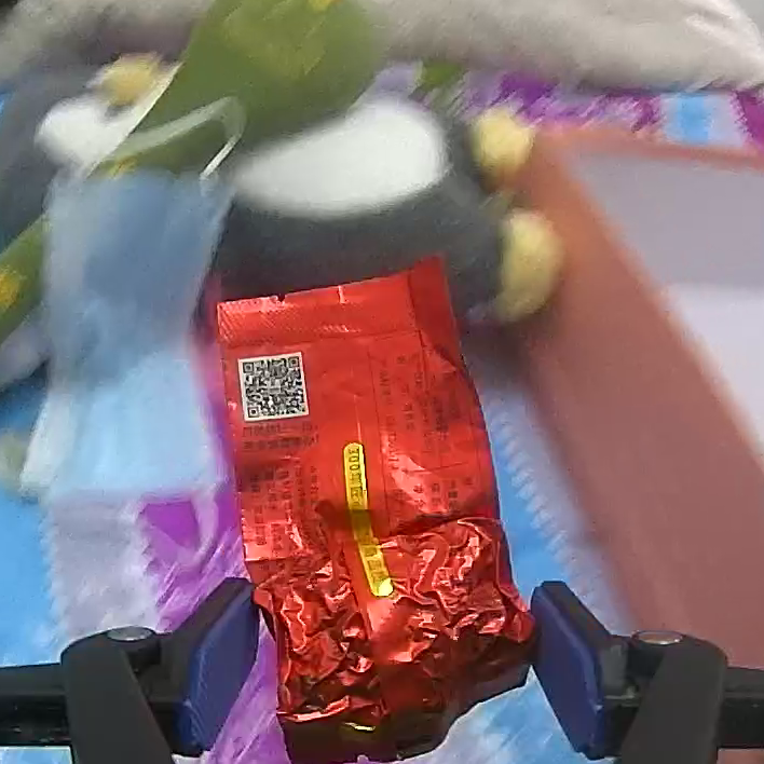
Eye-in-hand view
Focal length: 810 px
Input: Which one is more in the foreground, the long green plush or the red foil packet?
Output: The red foil packet.
Input: Camera-to-blue face mask range?
Output: About 36.9 cm.
Input: I'm about to grab the red foil packet. How wide is it?
Output: About 5.1 cm.
Input: How much does the red foil packet measure along its longest side?
Output: About 9.6 cm.
